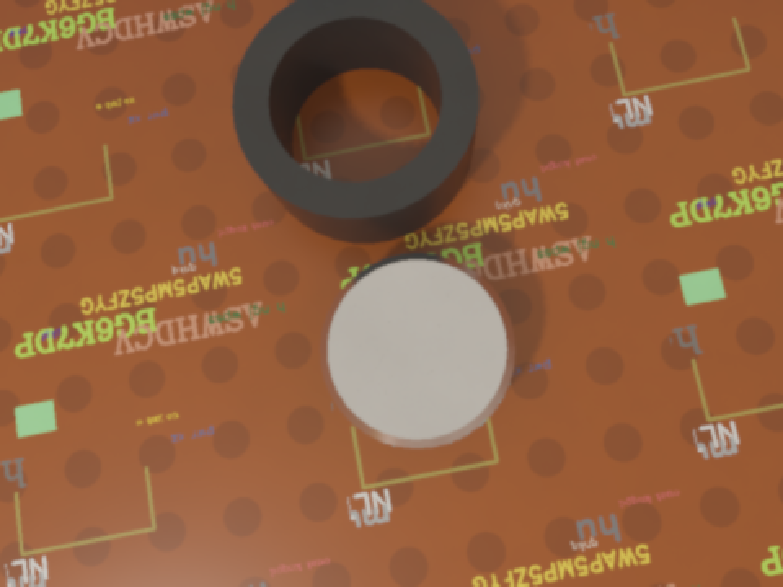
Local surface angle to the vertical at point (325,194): 90 degrees
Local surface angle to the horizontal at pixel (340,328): 2 degrees
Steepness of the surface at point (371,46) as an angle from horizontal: 90 degrees
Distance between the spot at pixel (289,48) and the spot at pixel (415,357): 15 centimetres
